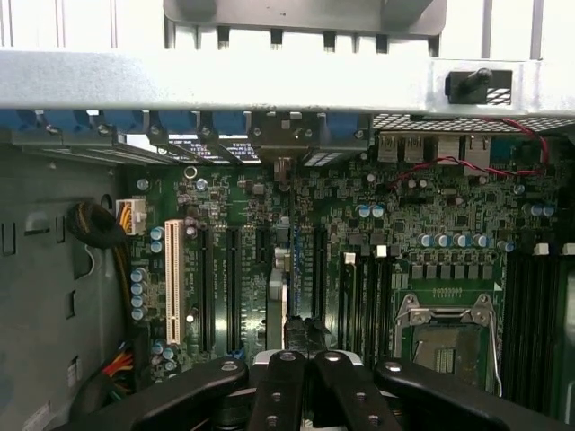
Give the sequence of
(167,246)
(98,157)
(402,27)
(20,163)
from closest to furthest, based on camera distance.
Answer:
(20,163)
(98,157)
(167,246)
(402,27)

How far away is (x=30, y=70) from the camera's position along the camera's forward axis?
0.318 ft

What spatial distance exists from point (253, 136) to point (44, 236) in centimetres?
11.8

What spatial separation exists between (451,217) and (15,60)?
254 millimetres

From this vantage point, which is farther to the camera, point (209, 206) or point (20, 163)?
point (209, 206)

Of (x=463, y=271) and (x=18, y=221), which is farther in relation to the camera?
(x=463, y=271)

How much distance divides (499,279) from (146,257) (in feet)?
0.847

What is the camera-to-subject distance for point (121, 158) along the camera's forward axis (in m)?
0.196

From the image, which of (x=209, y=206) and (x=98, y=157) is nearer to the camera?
(x=98, y=157)

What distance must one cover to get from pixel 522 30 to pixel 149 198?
30.8 centimetres

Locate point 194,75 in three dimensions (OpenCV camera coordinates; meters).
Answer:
(-0.026, -0.040, 0.099)

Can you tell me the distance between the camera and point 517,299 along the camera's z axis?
25.9cm

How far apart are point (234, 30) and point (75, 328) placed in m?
0.228

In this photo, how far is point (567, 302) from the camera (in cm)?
26.1

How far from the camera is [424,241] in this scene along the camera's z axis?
9.88 inches

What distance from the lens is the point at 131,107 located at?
10.0cm

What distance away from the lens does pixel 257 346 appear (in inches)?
10.14

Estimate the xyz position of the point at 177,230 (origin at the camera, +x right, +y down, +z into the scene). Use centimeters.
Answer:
(-7.4, 0.7, 24.0)

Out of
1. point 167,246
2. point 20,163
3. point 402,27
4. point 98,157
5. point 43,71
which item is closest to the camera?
point 43,71

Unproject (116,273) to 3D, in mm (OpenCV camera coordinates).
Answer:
(-120, 38, 248)

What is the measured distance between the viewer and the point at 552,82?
10.1 centimetres

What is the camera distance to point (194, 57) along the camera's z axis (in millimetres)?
98

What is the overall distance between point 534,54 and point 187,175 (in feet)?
0.916
